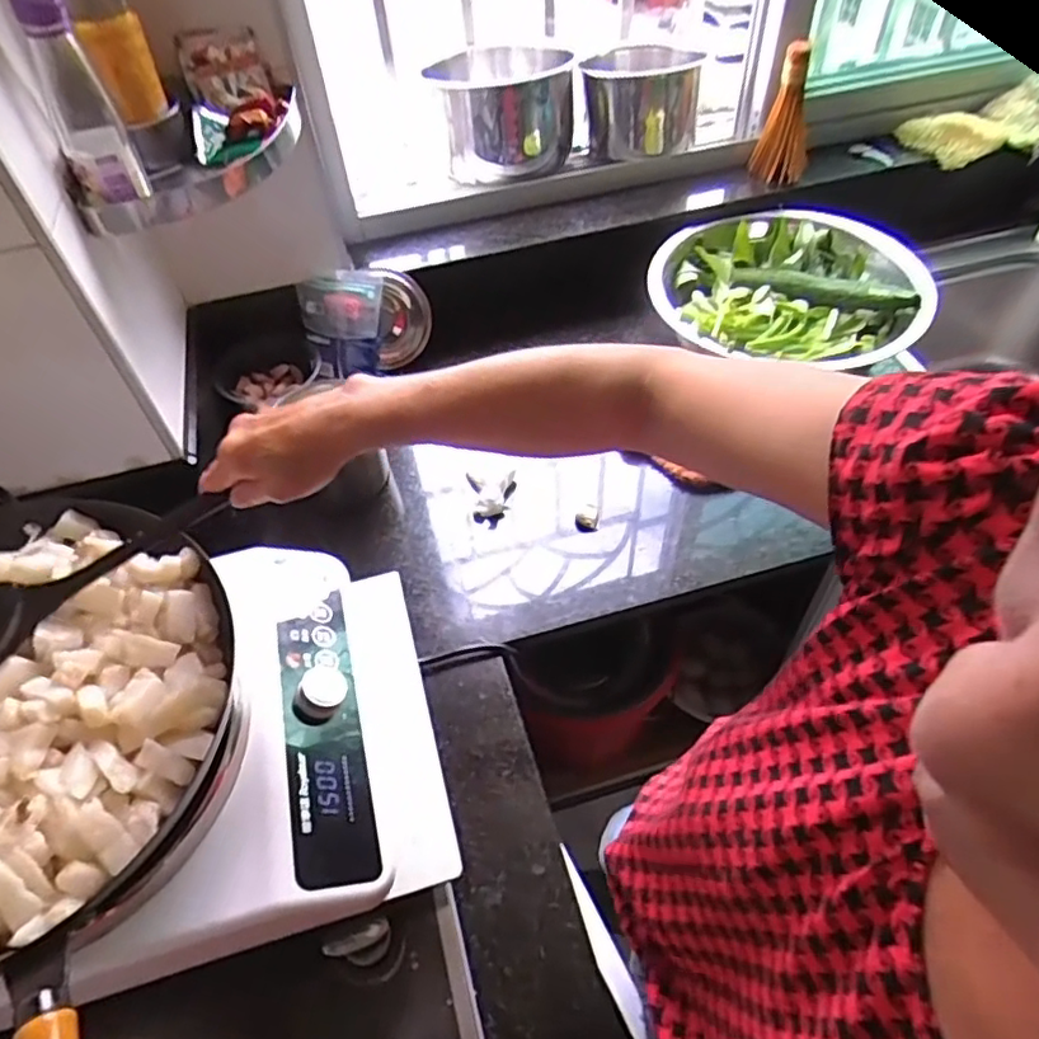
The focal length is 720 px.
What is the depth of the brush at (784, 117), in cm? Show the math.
Edge pixels: (808, 41), (760, 182)
True size parallel to the image plane ≈ 22.1 cm
Apparent size = √((808 − 760)² + (182 − 41)²) = 149 px
Distance from the camera = focal length × true size ÷ apparent size = 720 × 22.1 ÷ 149 = 106.8 cm
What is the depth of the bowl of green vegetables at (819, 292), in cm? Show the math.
Edge pixels: (647, 271), (938, 305)
True size parallel to the image plane ≈ 40.4 cm
Apparent size = √((938 − 647)² + (305 − 271)²) = 293 px
Distance from the camera = focal length × true size ÷ apparent size = 720 × 40.4 ÷ 293 = 99.3 cm
